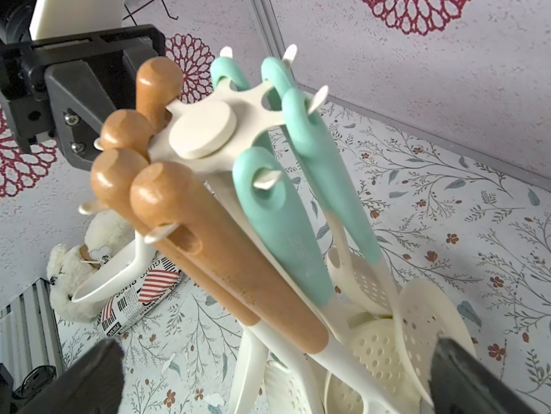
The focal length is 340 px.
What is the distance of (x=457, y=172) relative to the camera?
21.93 inches

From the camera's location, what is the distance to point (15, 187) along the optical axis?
2.138 ft

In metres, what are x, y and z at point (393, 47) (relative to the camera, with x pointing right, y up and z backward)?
(0.213, 0.269, -0.579)

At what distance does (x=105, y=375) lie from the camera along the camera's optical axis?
0.092 meters

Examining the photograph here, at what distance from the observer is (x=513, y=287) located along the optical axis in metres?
0.437

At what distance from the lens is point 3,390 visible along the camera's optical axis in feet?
1.529

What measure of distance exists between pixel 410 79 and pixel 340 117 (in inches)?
6.85

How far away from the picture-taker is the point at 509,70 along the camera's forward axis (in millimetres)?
457

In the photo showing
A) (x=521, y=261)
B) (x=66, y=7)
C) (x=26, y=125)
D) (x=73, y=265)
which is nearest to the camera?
(x=66, y=7)

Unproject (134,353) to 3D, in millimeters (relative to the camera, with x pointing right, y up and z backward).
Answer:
(-230, -218, -577)

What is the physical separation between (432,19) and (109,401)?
578mm

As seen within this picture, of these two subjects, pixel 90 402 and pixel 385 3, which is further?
pixel 385 3

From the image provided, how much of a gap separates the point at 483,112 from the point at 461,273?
0.251 meters

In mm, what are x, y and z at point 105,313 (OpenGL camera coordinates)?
(-291, -165, -599)

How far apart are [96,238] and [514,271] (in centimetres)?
65.7

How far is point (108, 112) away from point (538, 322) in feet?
1.617

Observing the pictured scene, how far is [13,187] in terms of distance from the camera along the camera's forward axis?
649 millimetres

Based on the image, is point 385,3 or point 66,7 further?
point 385,3

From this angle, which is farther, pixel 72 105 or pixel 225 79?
pixel 72 105

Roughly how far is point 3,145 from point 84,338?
14.09 inches

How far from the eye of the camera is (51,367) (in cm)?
60.3

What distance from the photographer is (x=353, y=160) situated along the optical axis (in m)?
0.650

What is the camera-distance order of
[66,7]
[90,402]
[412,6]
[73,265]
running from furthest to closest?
[73,265] → [412,6] → [66,7] → [90,402]
